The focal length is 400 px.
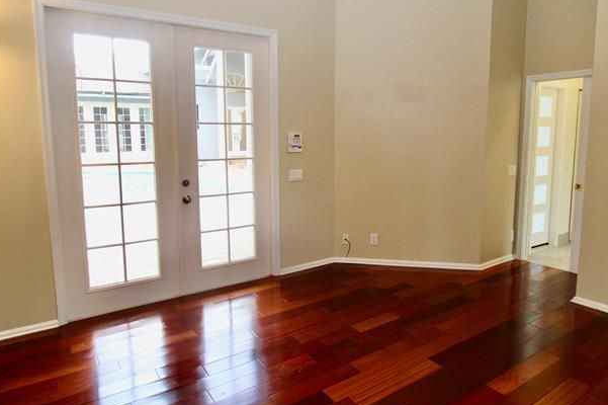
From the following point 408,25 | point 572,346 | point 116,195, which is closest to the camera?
point 572,346

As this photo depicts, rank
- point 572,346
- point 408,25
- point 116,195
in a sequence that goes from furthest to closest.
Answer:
1. point 408,25
2. point 116,195
3. point 572,346

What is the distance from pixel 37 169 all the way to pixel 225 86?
1604 mm

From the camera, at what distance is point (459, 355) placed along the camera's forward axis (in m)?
2.66

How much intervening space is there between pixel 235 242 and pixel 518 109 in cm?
340

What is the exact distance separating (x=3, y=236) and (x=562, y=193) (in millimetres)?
5919

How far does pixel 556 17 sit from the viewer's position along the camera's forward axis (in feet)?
13.3

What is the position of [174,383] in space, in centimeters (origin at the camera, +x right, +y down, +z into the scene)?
(-76, 106, 245)

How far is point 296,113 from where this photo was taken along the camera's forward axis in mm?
4027

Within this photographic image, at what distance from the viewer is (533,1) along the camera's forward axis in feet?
13.7

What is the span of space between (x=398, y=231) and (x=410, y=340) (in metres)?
1.67

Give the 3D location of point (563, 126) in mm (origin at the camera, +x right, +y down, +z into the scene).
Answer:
(3212, -946, 4814)

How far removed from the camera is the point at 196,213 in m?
3.64

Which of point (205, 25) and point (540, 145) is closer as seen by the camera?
point (205, 25)

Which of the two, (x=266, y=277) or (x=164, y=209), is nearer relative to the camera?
(x=164, y=209)

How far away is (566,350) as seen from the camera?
8.86 ft

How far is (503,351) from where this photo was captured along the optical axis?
2.69 metres

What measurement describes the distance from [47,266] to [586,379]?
3.68 meters

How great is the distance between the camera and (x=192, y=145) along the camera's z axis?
11.5 ft

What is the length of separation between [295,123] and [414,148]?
1.28 m

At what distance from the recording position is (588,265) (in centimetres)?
336

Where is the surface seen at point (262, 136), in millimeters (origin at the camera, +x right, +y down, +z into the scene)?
(-400, -649, 3891)

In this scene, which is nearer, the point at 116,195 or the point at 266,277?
the point at 116,195
